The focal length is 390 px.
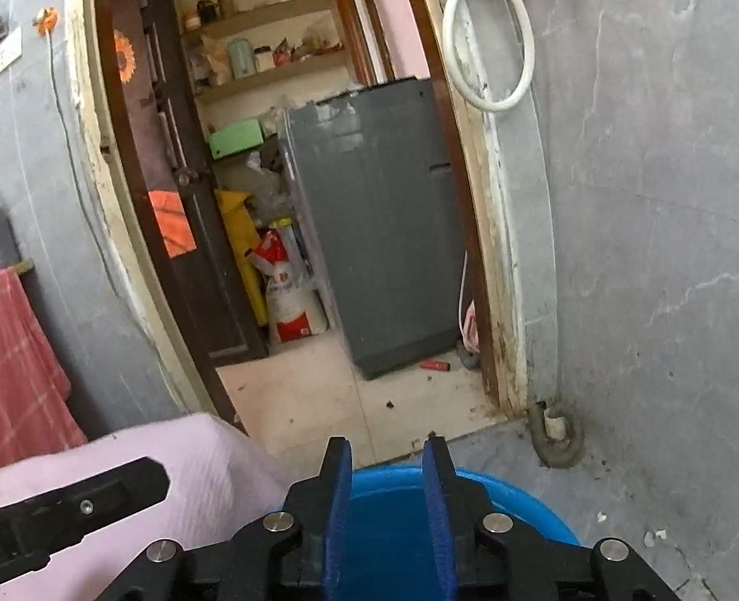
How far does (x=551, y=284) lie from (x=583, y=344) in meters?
0.147

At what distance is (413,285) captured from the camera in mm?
1150

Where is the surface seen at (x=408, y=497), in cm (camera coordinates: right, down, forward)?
(3.3, 16.9, 30.3)

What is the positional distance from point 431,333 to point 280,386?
1.875 feet

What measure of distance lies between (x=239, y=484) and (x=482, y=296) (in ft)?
2.347

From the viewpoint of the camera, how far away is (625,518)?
53.5cm

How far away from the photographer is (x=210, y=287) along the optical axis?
57.67 inches

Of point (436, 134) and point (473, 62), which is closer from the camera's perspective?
point (473, 62)

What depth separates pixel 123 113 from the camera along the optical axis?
0.635 metres

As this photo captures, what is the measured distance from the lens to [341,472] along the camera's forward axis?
0.091 m

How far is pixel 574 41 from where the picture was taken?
0.458 m

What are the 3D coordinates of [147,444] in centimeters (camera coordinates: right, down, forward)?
(-19.3, 11.7, 27.6)

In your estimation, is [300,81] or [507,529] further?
[300,81]

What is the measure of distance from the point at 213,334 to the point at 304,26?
5.280 ft

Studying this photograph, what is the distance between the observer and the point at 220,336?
60.40 inches

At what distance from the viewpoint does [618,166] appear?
485mm

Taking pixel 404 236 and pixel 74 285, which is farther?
pixel 404 236

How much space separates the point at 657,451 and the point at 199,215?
5.103ft

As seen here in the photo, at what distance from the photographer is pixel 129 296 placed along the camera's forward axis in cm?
65.9

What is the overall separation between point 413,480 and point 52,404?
2.272ft

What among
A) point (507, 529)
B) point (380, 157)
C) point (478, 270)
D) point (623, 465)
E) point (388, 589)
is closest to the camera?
point (507, 529)

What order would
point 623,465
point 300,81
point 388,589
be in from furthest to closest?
1. point 300,81
2. point 623,465
3. point 388,589

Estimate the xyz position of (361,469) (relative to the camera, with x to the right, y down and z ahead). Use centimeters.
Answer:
(-2.1, 41.4, 89.2)
